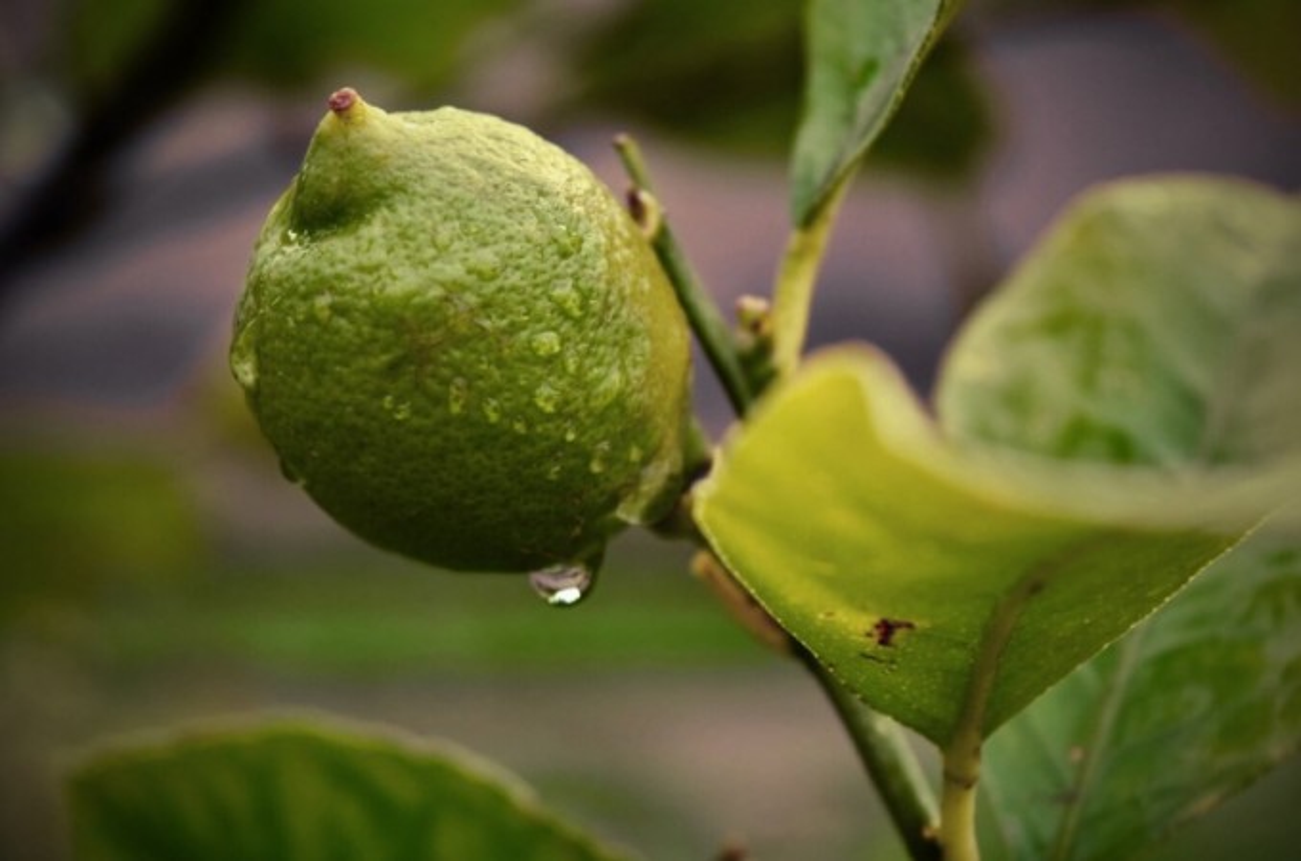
Which one is closer to the lens, the point at (1259, 425) or the glossy leaf at (942, 548), in this image?
The glossy leaf at (942, 548)
Are the camera and the green lemon separated by more than 0.2 metres? Yes or no?
Yes
i need the depth for the point at (462, 414)
Approximately 0.284 metres
Would you say the point at (888, 555) lies more than 0.2 metres from where the camera is? Yes or no?
Yes
Checking: how far is the glossy leaf at (942, 548) from the point at (462, 414)?
Approximately 0.064 metres
Along the viewing direction, how far away is the point at (412, 458)?
Approximately 0.285 metres
